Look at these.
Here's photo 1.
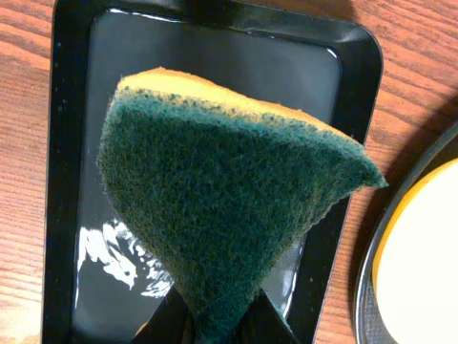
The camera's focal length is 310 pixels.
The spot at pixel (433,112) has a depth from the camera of 24 centimeters.
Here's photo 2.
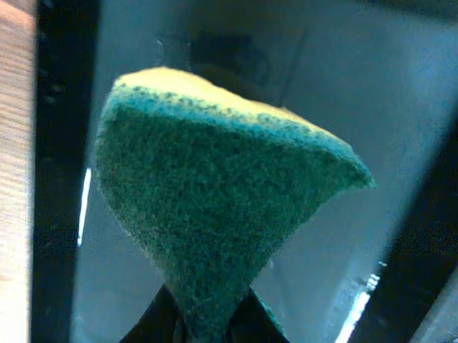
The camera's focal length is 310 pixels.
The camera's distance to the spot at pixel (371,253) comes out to 18 centimeters.
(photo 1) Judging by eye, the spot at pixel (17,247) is 22 centimeters from the camera.
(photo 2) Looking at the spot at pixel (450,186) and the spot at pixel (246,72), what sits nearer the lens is the spot at pixel (246,72).
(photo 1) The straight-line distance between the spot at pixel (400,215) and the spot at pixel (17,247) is 29 centimeters.
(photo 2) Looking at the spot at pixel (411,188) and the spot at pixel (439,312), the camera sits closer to the spot at pixel (411,188).
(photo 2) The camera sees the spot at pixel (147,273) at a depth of 18 centimeters.
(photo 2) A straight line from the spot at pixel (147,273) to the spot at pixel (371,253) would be 13 centimeters long.
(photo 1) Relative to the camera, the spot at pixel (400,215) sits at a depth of 24 centimeters.
